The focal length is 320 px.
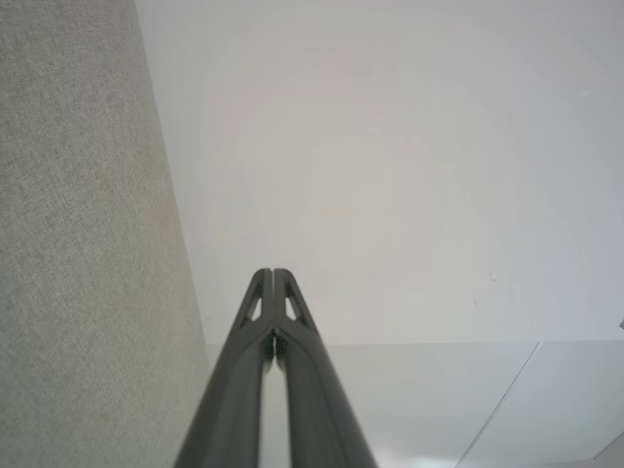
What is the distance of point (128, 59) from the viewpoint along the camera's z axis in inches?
10.46

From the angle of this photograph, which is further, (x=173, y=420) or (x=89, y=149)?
(x=173, y=420)

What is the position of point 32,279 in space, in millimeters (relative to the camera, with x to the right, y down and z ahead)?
(-150, 25, 153)

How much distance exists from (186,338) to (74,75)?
0.329 metres

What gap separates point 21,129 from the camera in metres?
0.145

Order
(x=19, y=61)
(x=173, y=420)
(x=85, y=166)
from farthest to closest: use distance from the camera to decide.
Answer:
(x=173, y=420) > (x=85, y=166) > (x=19, y=61)

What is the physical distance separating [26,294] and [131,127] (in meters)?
0.175

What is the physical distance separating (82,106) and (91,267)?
11.1 cm

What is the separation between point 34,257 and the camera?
15.5 cm

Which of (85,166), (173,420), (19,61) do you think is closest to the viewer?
(19,61)

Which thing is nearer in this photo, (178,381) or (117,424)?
(117,424)

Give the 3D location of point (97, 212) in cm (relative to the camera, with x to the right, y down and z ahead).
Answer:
(-15.3, -1.5, 21.0)

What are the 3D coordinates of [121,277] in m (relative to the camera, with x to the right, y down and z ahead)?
(-0.154, 0.035, 0.242)

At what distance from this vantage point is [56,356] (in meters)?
0.171

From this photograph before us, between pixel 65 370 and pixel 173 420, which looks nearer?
pixel 65 370

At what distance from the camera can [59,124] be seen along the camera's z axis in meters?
0.174

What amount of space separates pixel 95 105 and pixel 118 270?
0.127 meters

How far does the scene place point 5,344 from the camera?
0.452ft

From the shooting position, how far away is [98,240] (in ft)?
0.694

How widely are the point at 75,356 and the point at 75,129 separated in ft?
0.483

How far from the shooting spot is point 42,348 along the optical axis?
160 mm

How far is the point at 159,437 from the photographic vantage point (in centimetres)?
31.6

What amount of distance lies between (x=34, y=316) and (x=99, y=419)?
0.105 metres
